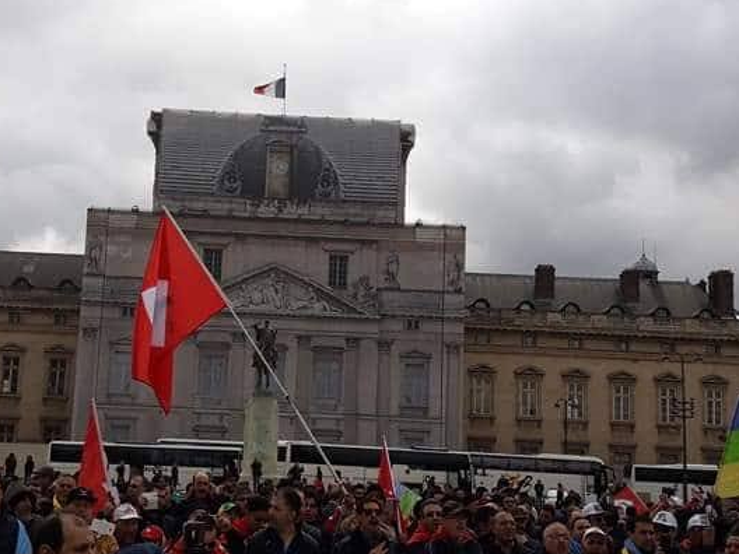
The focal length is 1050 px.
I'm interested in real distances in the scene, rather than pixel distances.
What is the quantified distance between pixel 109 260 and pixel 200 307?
47.0 metres

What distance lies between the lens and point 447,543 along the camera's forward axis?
8.40 metres

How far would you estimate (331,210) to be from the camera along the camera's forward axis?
60380 mm

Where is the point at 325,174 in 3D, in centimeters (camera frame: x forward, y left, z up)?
(6312, 268, 617)

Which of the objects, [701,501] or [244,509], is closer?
[244,509]

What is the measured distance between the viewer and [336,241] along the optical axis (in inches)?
2345

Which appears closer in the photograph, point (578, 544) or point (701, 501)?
point (578, 544)

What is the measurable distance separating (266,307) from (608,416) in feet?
71.5

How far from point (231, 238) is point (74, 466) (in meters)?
23.5

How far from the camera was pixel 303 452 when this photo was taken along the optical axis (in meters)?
39.5

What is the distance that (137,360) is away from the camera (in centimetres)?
1221

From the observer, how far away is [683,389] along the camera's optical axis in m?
63.8

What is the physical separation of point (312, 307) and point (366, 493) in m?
45.8

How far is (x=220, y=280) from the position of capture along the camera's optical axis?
5681 cm

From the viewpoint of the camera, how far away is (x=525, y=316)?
64.5 meters

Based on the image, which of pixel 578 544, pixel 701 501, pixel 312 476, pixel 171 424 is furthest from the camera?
pixel 171 424

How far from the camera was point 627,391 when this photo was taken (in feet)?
210

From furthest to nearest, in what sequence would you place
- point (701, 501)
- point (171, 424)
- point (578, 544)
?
point (171, 424)
point (701, 501)
point (578, 544)

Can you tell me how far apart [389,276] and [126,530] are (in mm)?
50774

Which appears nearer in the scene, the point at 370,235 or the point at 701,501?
the point at 701,501

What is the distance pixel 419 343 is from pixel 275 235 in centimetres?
1006

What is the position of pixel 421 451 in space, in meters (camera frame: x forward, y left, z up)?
(41.48, -2.04, -6.87)

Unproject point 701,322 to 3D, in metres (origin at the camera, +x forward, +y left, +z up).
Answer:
(65.36, -20.15, -2.79)
